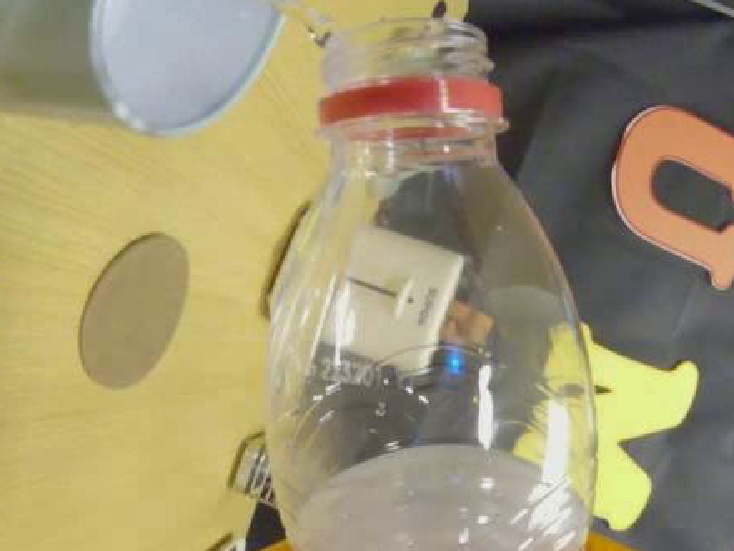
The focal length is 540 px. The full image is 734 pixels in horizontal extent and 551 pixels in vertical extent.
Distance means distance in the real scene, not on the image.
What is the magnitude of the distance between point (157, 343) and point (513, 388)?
0.366 m

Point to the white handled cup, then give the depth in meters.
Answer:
(115, 10), 0.094 meters

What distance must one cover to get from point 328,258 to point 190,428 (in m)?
0.479

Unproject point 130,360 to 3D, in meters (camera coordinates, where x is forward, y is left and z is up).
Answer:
(0.367, 0.174, -0.066)

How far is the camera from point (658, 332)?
33.10 inches

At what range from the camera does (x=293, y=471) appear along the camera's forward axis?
94mm

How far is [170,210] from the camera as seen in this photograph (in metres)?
0.356

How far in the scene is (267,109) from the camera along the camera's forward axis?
0.422 meters

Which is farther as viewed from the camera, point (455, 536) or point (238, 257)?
point (238, 257)

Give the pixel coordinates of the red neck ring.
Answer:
(411,100)

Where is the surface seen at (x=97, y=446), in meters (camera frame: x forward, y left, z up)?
(0.350, 0.204, -0.137)

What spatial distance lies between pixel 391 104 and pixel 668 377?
3.059 ft

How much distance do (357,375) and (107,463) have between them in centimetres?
37.5

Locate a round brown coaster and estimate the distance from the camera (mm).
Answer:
[133,310], 353 mm

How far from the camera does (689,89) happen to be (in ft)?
2.916

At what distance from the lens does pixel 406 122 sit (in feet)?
0.301

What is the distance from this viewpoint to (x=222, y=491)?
25.28 inches

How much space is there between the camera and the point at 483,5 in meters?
0.933

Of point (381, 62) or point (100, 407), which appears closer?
point (381, 62)
